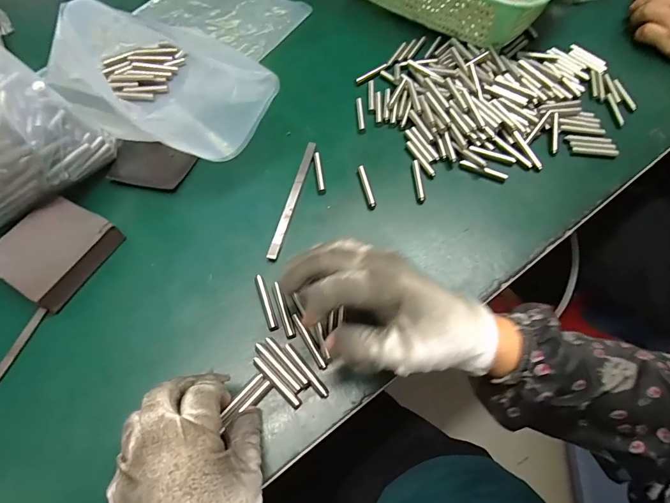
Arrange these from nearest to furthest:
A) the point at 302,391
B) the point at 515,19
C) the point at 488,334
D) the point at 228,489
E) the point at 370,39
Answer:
the point at 228,489, the point at 488,334, the point at 302,391, the point at 515,19, the point at 370,39

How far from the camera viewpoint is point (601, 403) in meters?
0.249

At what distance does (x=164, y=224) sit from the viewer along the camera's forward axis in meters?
0.353

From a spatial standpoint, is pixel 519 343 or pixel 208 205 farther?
pixel 208 205

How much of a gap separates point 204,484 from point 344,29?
1.729 ft

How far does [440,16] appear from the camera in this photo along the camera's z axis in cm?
47.2

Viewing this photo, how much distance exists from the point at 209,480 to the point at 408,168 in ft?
1.034

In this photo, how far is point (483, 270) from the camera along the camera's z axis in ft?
1.111

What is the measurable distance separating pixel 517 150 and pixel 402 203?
0.464 feet

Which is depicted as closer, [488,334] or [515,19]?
[488,334]

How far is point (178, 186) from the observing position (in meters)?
0.370

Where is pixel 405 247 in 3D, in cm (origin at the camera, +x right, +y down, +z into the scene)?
(6.4, -0.3, 34.7)

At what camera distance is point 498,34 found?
1.483ft

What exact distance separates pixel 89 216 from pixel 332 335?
0.793 feet

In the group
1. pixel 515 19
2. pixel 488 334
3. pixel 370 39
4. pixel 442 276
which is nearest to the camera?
pixel 488 334

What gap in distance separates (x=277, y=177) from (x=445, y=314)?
0.218 metres

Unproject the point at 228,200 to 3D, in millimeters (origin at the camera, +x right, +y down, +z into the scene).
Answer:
(-103, -49, 366)

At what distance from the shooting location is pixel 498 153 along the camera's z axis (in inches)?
15.72

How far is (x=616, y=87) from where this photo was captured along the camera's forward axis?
455 mm

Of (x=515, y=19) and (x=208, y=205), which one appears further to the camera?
(x=515, y=19)

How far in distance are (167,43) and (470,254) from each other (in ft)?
1.376

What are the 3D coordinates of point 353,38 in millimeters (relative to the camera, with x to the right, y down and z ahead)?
(24, -277, 495)

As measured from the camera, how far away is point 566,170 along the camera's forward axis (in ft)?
1.308
